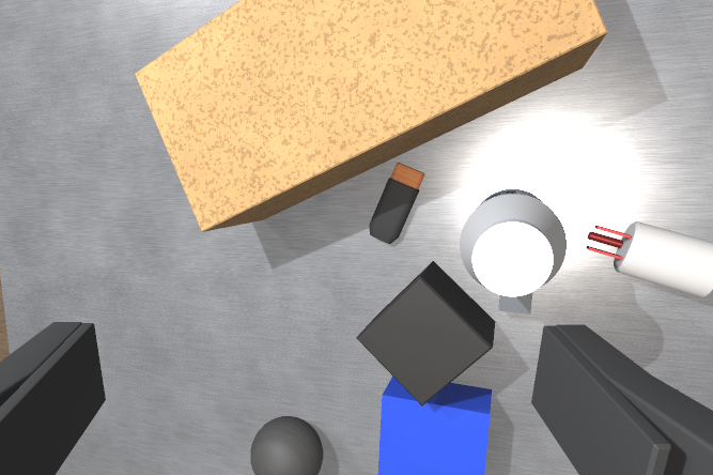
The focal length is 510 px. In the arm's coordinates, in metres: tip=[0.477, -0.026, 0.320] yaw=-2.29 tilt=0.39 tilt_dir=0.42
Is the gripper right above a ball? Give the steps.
Ball: at (287, 455)
Where the gripper would land: (449, 231)
Offset right in the picture: about -0.097 m
Offset up in the picture: about -0.155 m
Picture right, in the arm's axes = (cos(yaw), sin(yaw)) = (cos(-2.29), sin(-2.29)) = (-0.659, -0.752)
Picture up, in the arm's axes = (-sin(yaw), cos(yaw)) = (0.752, -0.659)
Move = offset right * picture right + offset up * picture up = -0.097 * (-0.659, -0.752) + (-0.155) * (0.752, -0.659) = (-0.053, 0.175) m
Goal = tip + move = (0.477, -0.026) + (-0.053, 0.175) = (0.424, 0.149) m
Distance to move = sqrt((-0.053)^2 + 0.175^2) = 0.183 m
Lined up (within 0.02 m)? 0.183 >= 0.02, so no
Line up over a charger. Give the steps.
Charger: at (666, 258)
Where the gripper would land: (449, 231)
Offset right in the picture: about 0.117 m
Offset up in the picture: about -0.005 m
Picture right, in the arm's axes = (cos(yaw), sin(yaw)) = (cos(-2.29), sin(-2.29)) = (-0.659, -0.752)
Picture up, in the arm's axes = (-sin(yaw), cos(yaw)) = (0.752, -0.659)
Move = offset right * picture right + offset up * picture up = 0.117 * (-0.659, -0.752) + (-0.005) * (0.752, -0.659) = (-0.081, -0.085) m
Goal = tip + move = (0.477, -0.026) + (-0.081, -0.085) = (0.396, -0.111) m
Distance to move = sqrt((-0.081)^2 + (-0.085)^2) = 0.117 m
Already lined up (within 0.02 m)? 0.117 >= 0.02, so no
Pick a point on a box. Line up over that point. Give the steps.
Box: at (343, 89)
Where the gripper would land: (449, 231)
Offset right in the picture: about -0.048 m
Offset up in the picture: about 0.082 m
Picture right, in the arm's axes = (cos(yaw), sin(yaw)) = (cos(-2.29), sin(-2.29)) = (-0.659, -0.752)
Picture up, in the arm's axes = (-sin(yaw), cos(yaw)) = (0.752, -0.659)
Move = offset right * picture right + offset up * picture up = -0.048 * (-0.659, -0.752) + 0.082 * (0.752, -0.659) = (0.093, -0.018) m
Goal = tip + move = (0.477, -0.026) + (0.093, -0.018) = (0.570, -0.044) m
Distance to move = sqrt(0.093^2 + (-0.018)^2) = 0.095 m
Already lined up (within 0.02 m)? 0.095 >= 0.02, so no
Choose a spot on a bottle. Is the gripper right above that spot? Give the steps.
Bottle: at (512, 243)
Where the gripper would land: (449, 231)
Offset right in the picture: about 0.038 m
Offset up in the picture: about 0.012 m, ignoring height (the point only appears below the landing spot because of the viewpoint)
Picture right, in the arm's axes = (cos(yaw), sin(yaw)) = (cos(-2.29), sin(-2.29)) = (-0.659, -0.752)
Picture up, in the arm's axes = (-sin(yaw), cos(yaw)) = (0.752, -0.659)
Move = offset right * picture right + offset up * picture up = 0.038 * (-0.659, -0.752) + 0.012 * (0.752, -0.659) = (-0.016, -0.036) m
Goal = tip + move = (0.477, -0.026) + (-0.016, -0.036) = (0.461, -0.062) m
Distance to move = sqrt((-0.016)^2 + (-0.036)^2) = 0.039 m
Lined up (within 0.02 m)? 0.039 >= 0.02, so no
